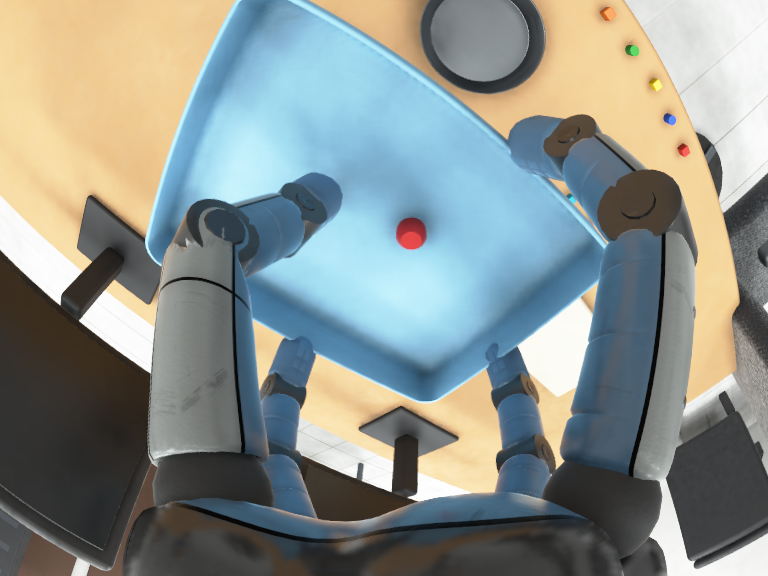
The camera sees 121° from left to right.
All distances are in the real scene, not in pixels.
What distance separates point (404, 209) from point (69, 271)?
247.2cm

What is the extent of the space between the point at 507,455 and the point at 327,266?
109 millimetres

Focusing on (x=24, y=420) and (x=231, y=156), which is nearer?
(x=231, y=156)

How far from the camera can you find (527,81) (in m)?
0.388

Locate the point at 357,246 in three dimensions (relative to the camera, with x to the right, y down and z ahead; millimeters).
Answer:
(-11, -18, 153)

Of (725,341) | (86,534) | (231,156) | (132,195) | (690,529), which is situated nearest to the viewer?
(231,156)

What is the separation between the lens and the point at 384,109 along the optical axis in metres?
0.117

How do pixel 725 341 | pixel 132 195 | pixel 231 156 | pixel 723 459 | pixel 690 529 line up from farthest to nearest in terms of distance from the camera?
1. pixel 723 459
2. pixel 690 529
3. pixel 725 341
4. pixel 132 195
5. pixel 231 156

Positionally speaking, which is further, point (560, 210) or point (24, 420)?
point (24, 420)

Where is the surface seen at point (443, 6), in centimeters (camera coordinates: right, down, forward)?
(7.0, -33.3, 33.7)

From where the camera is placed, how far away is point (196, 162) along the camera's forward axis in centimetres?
13.1

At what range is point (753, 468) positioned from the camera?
1410 mm

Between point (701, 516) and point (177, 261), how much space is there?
3269 mm

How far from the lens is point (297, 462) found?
12.6 cm

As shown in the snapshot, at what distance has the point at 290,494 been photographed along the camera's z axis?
3.94 inches

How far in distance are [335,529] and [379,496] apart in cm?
76.9

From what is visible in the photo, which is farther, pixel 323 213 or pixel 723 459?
pixel 723 459

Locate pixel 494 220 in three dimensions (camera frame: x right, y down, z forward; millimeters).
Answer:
(45, -27, 140)

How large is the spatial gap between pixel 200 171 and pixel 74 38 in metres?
0.592

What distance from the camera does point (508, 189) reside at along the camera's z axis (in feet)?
0.431

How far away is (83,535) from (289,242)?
0.547 meters

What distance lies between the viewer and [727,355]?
671 millimetres

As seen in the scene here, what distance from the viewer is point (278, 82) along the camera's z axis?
11.2 centimetres
